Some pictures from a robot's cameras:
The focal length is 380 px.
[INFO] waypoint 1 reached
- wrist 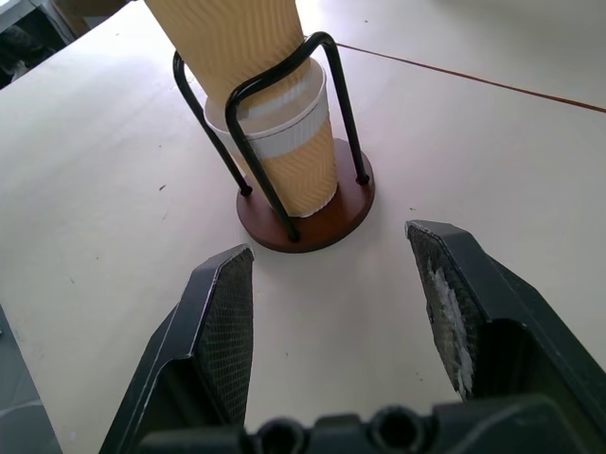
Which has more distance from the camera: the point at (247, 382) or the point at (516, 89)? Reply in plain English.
The point at (516, 89), it's more distant.
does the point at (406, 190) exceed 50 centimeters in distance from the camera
nope
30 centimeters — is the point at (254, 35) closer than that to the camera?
yep
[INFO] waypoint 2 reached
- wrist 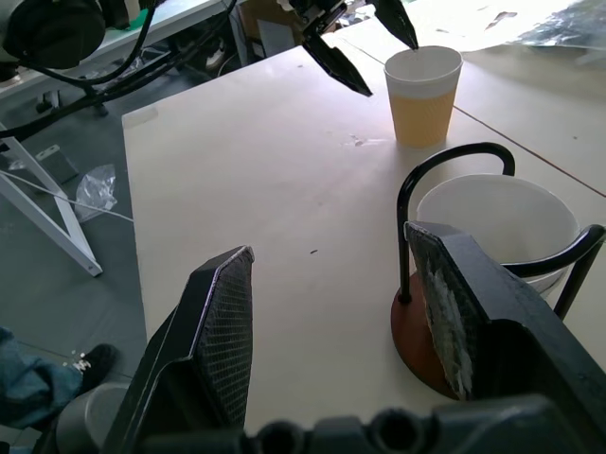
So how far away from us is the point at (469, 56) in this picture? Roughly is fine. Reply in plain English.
52 centimeters from the camera.
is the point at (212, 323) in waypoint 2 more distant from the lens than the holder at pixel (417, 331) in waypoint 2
nope
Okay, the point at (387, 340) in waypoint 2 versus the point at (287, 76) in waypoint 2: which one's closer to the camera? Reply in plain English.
The point at (387, 340) in waypoint 2 is nearer the lens.
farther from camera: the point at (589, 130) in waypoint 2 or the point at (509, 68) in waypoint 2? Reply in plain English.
That would be the point at (509, 68) in waypoint 2.
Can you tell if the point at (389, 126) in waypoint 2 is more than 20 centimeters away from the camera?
yep
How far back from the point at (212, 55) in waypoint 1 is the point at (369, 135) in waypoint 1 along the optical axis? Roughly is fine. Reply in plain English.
14 centimeters behind.
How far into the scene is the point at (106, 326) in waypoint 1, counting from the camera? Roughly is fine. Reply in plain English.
26 centimeters.
